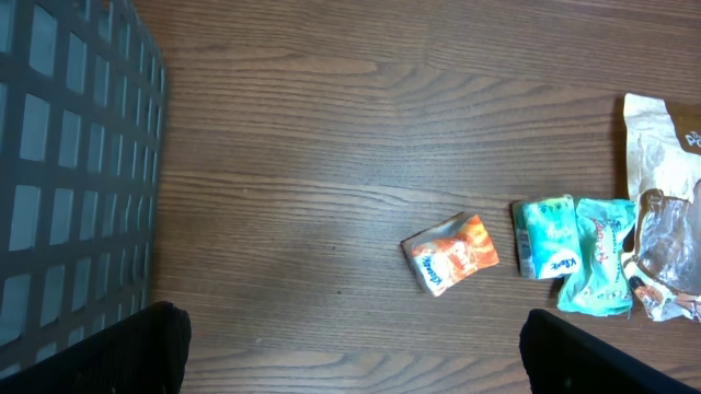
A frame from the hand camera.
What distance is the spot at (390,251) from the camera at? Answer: 34.5 centimeters
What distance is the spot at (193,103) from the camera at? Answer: 33.2 centimeters
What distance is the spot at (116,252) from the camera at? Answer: 22.7 centimeters
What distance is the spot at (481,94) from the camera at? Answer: 36.1 centimeters
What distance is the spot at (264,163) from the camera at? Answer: 33.6 centimeters
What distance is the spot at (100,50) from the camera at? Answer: 18.9 centimeters
